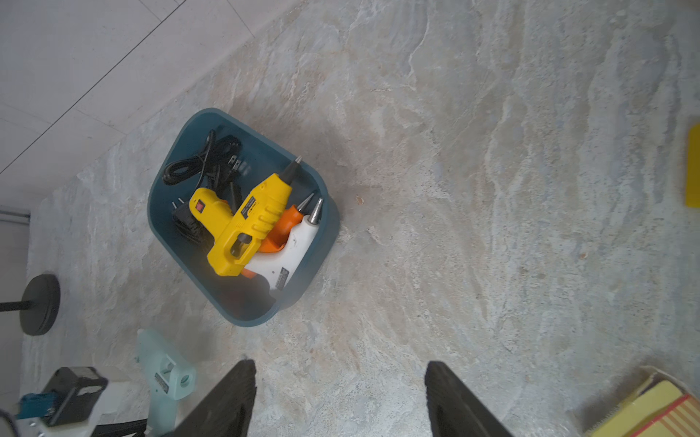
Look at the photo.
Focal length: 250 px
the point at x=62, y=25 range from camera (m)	0.342
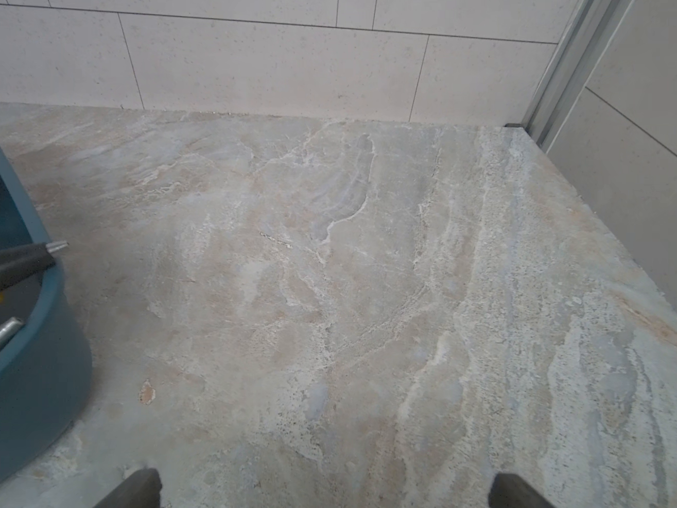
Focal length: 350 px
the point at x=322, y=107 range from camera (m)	0.418
